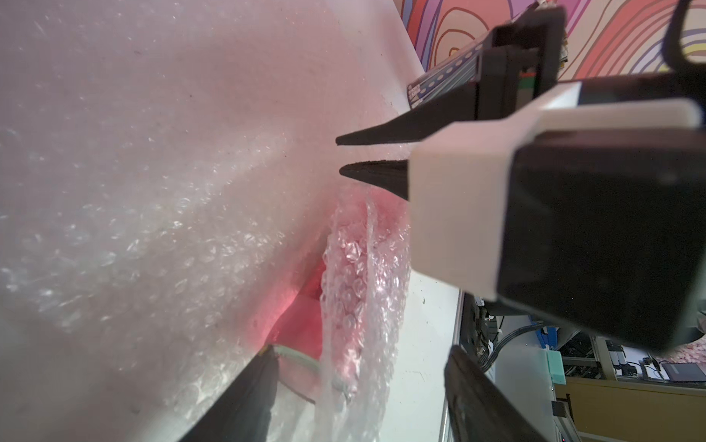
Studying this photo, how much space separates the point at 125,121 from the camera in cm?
11.8

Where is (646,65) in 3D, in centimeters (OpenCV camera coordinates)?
(46.2, -22.9, 38.6)

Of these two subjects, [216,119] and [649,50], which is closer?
[216,119]

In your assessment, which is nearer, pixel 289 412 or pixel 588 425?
pixel 289 412

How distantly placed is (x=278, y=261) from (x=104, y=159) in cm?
9.1

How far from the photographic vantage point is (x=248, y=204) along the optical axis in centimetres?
15.4

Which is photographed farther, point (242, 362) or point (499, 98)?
point (242, 362)

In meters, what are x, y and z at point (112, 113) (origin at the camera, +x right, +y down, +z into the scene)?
(-0.107, -0.045, 0.115)

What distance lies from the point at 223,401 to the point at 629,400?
257.0 centimetres

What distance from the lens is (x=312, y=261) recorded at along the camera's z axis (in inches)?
7.07

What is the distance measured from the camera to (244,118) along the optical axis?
0.539 ft

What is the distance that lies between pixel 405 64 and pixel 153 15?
0.36 meters

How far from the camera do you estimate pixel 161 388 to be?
108mm

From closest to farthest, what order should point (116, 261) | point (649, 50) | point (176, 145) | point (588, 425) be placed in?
point (116, 261), point (176, 145), point (649, 50), point (588, 425)

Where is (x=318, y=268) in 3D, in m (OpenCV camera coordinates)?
(-0.024, 0.031, 0.181)

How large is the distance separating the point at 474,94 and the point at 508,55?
0.059 feet

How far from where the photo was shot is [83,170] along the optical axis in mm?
104

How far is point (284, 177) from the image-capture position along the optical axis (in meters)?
0.18

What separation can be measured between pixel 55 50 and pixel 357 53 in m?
0.26

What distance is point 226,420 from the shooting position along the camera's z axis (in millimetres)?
64

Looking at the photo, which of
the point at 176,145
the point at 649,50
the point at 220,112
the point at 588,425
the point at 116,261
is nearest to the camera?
the point at 116,261

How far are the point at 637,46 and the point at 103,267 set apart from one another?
66.1 cm

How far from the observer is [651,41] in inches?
14.55
